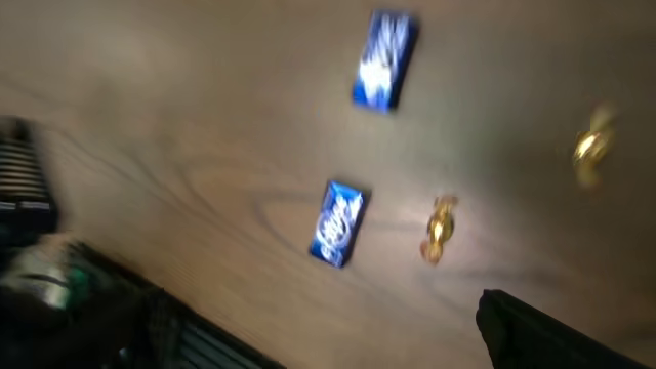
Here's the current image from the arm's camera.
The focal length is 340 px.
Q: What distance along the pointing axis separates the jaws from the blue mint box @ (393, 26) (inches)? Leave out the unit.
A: 8.8
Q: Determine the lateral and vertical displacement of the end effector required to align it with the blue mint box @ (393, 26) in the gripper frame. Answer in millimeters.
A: 49 to the right; 61 up
